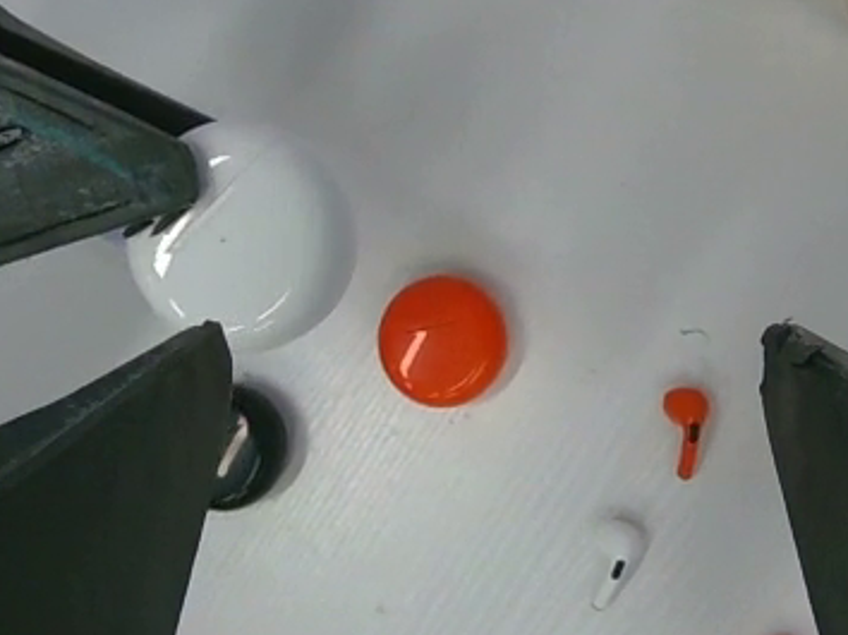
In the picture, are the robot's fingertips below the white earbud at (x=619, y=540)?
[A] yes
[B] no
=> B
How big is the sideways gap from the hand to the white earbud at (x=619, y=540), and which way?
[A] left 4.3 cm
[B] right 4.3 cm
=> B
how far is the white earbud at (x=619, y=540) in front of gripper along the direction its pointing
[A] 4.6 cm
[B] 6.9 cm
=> A
